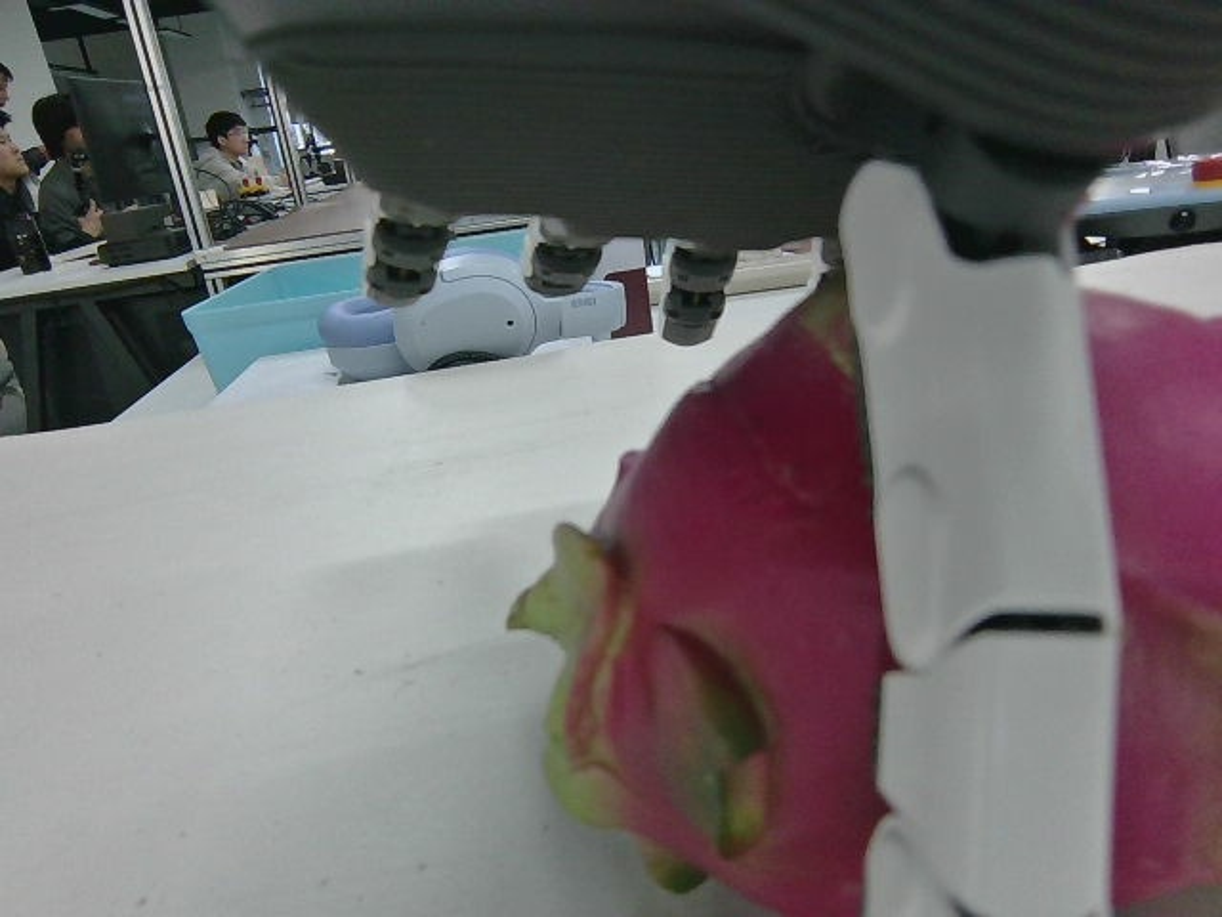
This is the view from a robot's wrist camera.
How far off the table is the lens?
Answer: It's 13.7 centimeters up.
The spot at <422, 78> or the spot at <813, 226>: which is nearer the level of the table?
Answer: The spot at <813, 226> is lower.
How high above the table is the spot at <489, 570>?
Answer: It's 0.0 centimeters up.
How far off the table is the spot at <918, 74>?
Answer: Its height is 13.5 centimeters.
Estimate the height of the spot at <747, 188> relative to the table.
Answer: Its height is 12.6 centimeters.
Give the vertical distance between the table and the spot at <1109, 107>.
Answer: Its height is 13.1 centimeters.
